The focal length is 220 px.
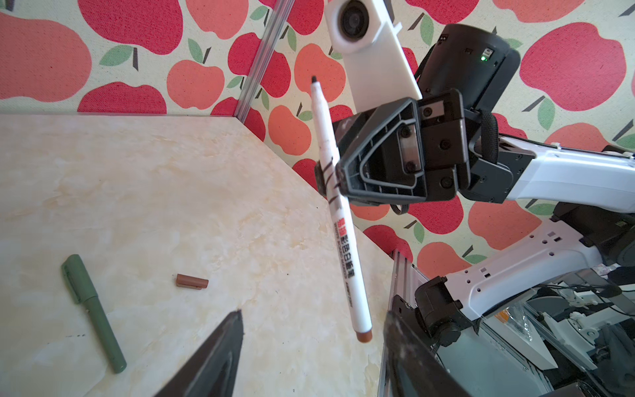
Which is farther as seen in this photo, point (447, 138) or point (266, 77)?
point (266, 77)

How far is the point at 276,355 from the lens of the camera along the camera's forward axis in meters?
0.314

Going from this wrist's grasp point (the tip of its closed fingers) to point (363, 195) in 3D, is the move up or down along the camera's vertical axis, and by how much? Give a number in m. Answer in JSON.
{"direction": "up", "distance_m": 0.050}

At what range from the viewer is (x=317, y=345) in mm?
358

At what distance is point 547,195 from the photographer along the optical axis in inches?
8.96

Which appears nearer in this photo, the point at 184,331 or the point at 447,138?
the point at 447,138

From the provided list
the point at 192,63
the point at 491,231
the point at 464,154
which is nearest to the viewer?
the point at 464,154

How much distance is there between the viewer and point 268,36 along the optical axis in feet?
2.375

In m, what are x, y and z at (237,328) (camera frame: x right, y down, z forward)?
(-0.030, 0.050, 0.089)

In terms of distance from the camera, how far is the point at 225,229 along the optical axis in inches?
16.52

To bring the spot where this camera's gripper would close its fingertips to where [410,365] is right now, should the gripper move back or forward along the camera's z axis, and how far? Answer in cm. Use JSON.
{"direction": "back", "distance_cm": 2.4}

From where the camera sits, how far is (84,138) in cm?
39.0

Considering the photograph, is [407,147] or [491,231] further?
[491,231]

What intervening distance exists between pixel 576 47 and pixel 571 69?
0.041 m

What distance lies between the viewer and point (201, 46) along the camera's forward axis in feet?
1.928

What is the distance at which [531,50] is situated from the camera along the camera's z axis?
50.6 centimetres

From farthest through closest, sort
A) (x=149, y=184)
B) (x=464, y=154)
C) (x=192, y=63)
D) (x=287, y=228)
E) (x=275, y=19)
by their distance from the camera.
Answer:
(x=275, y=19) > (x=192, y=63) > (x=287, y=228) > (x=149, y=184) > (x=464, y=154)

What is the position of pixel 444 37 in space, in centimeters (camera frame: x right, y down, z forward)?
(10.8, -12.2, 18.4)

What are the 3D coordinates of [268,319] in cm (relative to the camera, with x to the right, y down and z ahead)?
(-7.0, 18.2, 34.4)

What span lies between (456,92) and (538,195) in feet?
0.578

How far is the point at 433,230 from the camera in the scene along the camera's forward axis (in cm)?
69.7

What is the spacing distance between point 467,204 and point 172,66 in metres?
0.869

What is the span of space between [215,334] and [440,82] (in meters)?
0.219

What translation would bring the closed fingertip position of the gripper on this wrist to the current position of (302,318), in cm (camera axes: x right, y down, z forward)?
(-1.8, 14.8, 28.4)

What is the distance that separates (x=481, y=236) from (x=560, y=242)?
356mm

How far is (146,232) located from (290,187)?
381 mm

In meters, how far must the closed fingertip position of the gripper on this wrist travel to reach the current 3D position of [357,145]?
0.082
